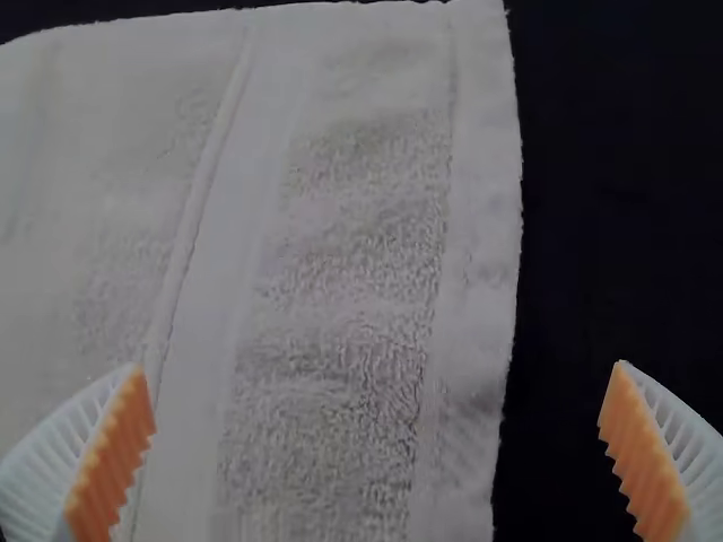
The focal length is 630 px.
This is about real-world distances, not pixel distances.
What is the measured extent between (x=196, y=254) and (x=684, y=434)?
13.1 centimetres

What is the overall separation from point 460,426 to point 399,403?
0.016 m

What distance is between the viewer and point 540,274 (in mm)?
158

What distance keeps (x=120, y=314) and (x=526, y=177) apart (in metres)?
0.122

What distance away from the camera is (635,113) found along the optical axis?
179mm

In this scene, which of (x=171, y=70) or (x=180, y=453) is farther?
(x=171, y=70)

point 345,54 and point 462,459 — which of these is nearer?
point 462,459

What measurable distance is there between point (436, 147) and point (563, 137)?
0.131ft

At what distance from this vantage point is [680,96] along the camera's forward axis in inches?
7.13

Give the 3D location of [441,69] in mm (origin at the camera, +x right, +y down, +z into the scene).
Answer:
(23, -70, 190)

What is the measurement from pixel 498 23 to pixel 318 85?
70mm

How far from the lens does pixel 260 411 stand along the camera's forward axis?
14.8cm

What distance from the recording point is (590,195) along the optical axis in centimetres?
16.7

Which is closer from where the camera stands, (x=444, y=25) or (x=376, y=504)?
(x=376, y=504)

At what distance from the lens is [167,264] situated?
0.166m

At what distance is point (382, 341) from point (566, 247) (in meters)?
0.056

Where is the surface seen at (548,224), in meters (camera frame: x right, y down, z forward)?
(0.049, -0.017, 0.164)

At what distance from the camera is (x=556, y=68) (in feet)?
0.624

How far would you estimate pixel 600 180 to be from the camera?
16.9 cm

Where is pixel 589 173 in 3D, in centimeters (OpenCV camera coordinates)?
(6.4, -3.3, 17.0)

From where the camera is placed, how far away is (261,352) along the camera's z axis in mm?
153
